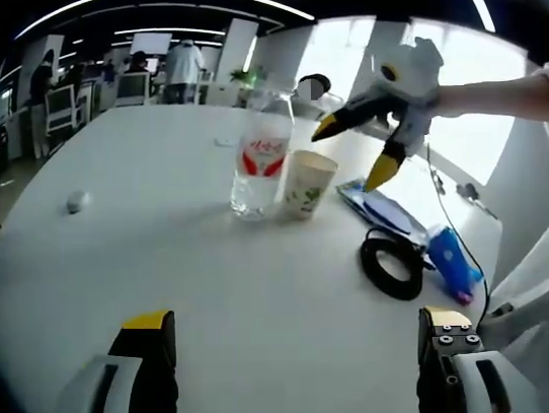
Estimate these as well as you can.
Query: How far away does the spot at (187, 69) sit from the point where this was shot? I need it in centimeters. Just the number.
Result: 207.3
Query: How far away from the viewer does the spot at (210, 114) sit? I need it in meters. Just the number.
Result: 0.773
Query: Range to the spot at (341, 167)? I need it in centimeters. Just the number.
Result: 56.1
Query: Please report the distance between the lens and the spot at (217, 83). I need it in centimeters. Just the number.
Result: 269.6
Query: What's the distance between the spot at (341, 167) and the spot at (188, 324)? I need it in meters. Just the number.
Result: 0.527
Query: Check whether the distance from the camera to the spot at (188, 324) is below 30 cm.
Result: Yes
